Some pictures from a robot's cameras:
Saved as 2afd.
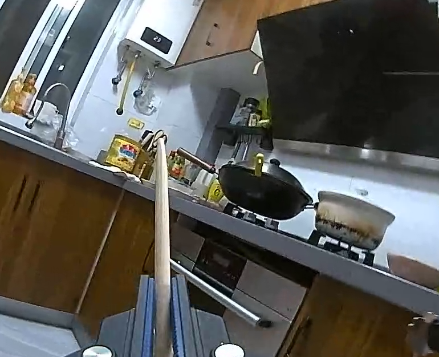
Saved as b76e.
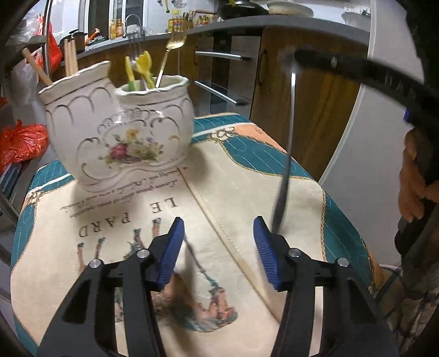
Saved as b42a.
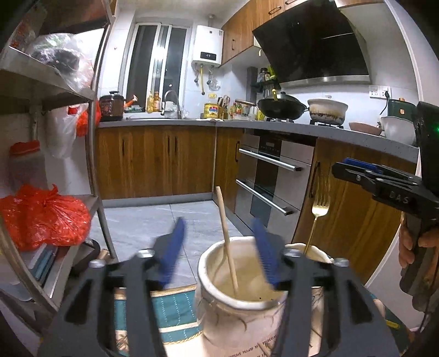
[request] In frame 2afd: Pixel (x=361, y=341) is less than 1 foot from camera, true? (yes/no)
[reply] no
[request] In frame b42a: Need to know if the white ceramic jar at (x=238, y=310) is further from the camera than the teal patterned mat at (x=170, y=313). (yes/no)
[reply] no
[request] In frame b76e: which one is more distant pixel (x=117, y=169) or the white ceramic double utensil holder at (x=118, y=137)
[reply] Seen from the camera, of pixel (x=117, y=169) and the white ceramic double utensil holder at (x=118, y=137) the further one is pixel (x=117, y=169).
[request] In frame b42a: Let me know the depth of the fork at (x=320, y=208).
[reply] The fork at (x=320, y=208) appears at a camera distance of 0.7 feet.
